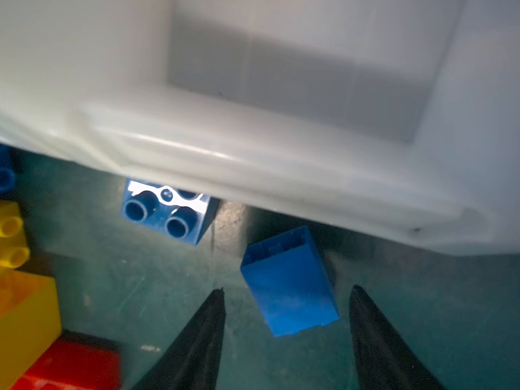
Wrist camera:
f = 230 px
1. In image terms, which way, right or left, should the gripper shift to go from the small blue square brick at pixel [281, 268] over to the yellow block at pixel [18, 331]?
left
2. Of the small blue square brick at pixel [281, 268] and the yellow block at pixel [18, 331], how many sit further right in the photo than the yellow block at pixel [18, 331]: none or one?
one
